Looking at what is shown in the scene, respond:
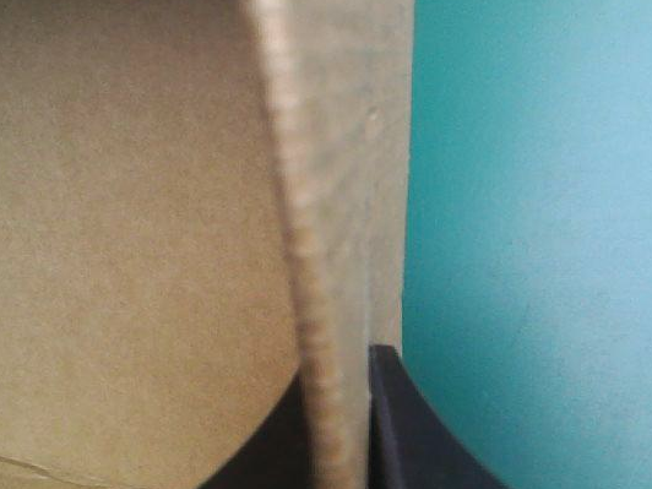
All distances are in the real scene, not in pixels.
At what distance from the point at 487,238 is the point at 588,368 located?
0.09 metres

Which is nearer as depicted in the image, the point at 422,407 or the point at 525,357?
the point at 422,407

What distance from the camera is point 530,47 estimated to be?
0.38 meters

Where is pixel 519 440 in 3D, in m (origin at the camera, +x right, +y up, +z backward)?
(0.102, -0.103, -0.321)

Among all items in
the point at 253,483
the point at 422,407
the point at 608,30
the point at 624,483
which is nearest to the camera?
the point at 253,483

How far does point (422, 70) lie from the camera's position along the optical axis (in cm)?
40.5

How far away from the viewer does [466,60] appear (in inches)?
15.50

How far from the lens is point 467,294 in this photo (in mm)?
353

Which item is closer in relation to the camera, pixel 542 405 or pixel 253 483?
pixel 253 483

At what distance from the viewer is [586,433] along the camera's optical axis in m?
0.31

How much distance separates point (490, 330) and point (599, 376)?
60mm

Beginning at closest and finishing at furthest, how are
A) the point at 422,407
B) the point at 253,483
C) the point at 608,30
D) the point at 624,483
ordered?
the point at 253,483 < the point at 422,407 < the point at 624,483 < the point at 608,30

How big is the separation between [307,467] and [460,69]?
35.9cm

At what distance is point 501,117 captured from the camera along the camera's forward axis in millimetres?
374

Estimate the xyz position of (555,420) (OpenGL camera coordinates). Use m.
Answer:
(0.120, -0.092, -0.317)

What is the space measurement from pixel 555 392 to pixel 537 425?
2.0 centimetres

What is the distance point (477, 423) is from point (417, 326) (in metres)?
0.06

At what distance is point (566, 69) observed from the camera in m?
0.36

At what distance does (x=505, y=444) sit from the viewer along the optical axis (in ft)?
1.06

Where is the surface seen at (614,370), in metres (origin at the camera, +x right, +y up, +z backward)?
(0.149, -0.065, -0.313)

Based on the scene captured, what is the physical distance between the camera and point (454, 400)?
0.34 m

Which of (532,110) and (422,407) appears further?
(532,110)

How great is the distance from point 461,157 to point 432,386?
0.464 feet
